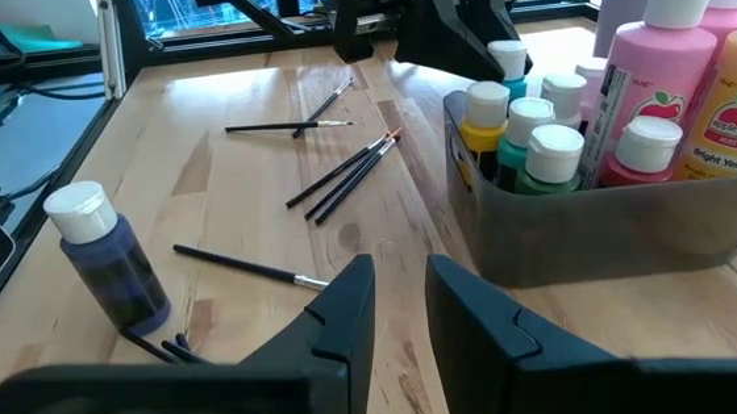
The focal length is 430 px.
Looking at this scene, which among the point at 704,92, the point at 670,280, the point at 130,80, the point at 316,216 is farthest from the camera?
the point at 130,80

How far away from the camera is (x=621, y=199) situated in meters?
0.230

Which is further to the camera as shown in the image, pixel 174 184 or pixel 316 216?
pixel 174 184

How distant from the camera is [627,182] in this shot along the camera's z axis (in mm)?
249

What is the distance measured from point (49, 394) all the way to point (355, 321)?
0.138ft

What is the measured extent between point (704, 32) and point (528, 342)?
262mm

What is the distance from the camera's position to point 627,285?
0.911ft

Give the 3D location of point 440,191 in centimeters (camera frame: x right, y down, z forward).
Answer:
(6.1, -1.4, 36.5)

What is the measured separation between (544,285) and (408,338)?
9.8 centimetres

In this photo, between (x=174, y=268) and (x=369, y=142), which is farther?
(x=369, y=142)

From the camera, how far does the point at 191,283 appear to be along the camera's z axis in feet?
0.978

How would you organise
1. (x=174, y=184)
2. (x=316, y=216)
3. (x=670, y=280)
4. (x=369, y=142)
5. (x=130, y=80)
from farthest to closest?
1. (x=130, y=80)
2. (x=369, y=142)
3. (x=174, y=184)
4. (x=316, y=216)
5. (x=670, y=280)

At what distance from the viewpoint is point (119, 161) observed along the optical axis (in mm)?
429

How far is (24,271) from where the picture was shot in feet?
1.026

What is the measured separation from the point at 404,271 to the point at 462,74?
14.7 cm

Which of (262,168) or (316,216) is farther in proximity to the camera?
(262,168)

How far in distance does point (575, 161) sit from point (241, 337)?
0.218 m

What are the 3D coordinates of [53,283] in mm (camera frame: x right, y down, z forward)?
(-227, 55, 303)

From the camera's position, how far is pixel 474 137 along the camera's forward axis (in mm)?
286

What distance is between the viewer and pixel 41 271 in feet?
1.025

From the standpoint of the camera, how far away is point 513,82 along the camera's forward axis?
29.6 centimetres

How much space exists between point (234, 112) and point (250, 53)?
0.668 feet

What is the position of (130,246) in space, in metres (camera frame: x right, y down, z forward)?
(-0.134, 0.022, 0.237)
